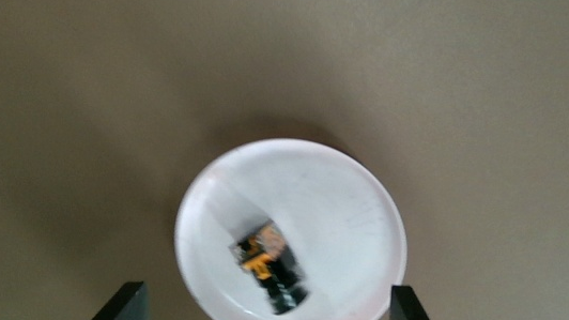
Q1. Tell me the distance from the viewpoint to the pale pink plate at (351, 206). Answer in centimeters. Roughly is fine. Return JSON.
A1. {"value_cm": 34}

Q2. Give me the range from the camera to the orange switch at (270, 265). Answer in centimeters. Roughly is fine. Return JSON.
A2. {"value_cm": 32}

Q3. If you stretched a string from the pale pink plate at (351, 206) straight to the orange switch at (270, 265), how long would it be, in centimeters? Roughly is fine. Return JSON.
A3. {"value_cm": 8}

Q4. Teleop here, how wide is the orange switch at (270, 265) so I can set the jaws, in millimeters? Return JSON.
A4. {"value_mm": 36}

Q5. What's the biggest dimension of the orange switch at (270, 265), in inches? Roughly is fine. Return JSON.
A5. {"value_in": 3}

